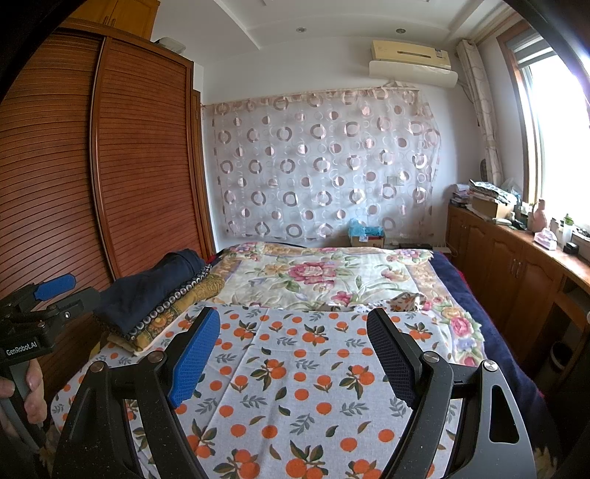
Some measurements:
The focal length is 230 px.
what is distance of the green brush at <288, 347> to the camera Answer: There isn't a green brush in this view.
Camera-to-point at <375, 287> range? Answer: About 100.5 centimetres
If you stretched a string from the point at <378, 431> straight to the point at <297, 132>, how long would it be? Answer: About 209.2 centimetres
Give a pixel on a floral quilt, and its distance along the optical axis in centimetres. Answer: <317, 276>, 115.8 centimetres
